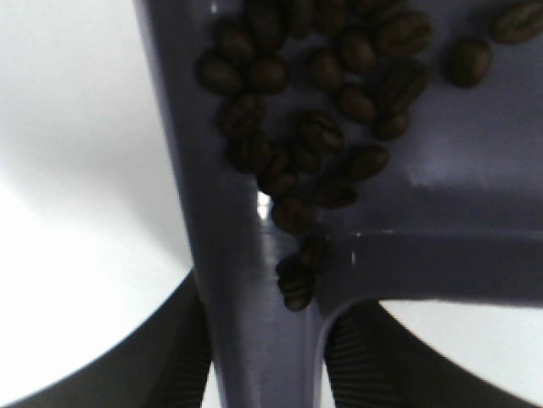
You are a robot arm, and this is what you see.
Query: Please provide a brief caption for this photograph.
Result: Coffee beans in a dark scoop-like container
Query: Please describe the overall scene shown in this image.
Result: A dark blue-grey, scoop-like container with a narrow end holds a number of brown coffee beans. Two black, ridged gripper fingers are visible at the bottom of the view, on either side of the narrow end. The background is a plain, pale surface.
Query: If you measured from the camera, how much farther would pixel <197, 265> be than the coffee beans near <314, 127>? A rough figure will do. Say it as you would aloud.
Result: Twenty-four millimetres.
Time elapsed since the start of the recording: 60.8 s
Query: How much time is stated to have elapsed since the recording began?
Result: The stated elapsed time is 60.8 seconds.
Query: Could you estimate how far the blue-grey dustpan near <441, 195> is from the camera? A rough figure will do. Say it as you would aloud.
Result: One hundred fifteen millimetres.
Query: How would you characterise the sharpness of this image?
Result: Somewhat soft and blurry
